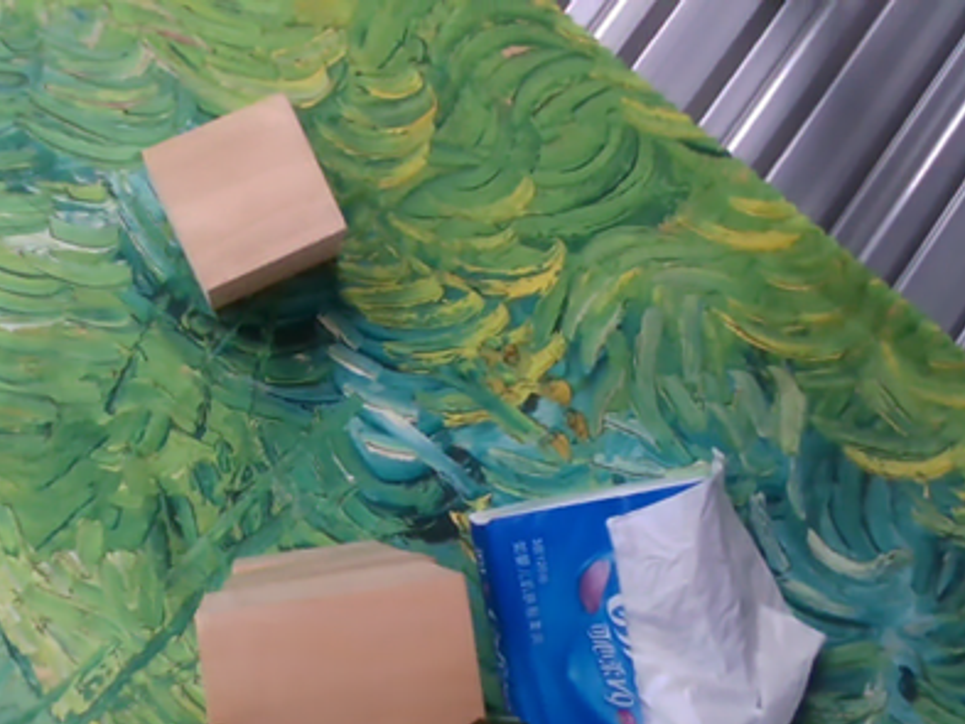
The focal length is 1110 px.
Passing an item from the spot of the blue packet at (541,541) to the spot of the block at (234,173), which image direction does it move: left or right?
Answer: Left.
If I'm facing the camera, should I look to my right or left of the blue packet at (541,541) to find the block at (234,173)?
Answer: Right.
